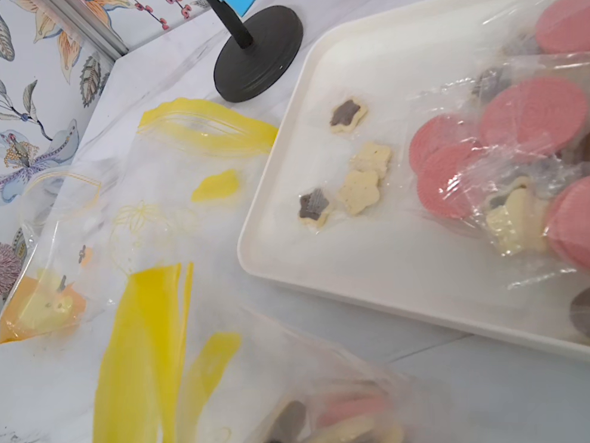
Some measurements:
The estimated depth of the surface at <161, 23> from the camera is 677 mm.
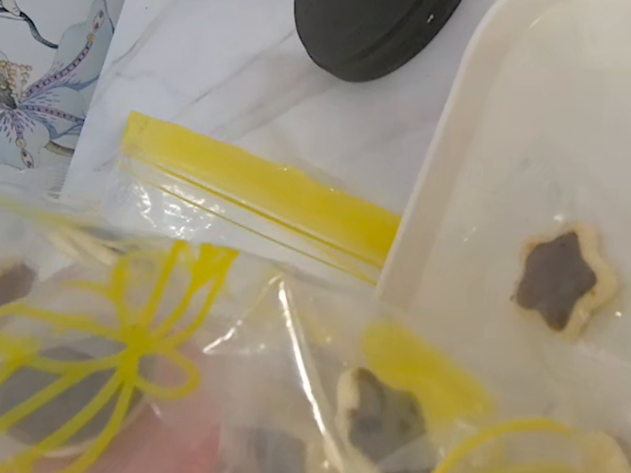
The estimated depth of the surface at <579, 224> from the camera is 162 mm.
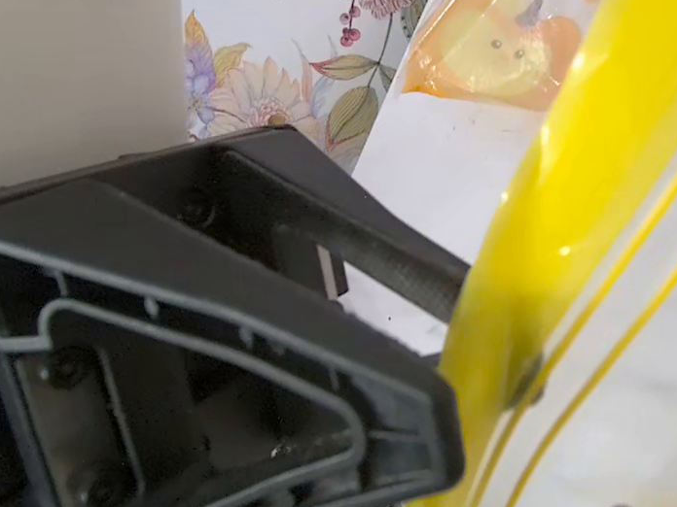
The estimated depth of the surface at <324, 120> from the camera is 671 mm.
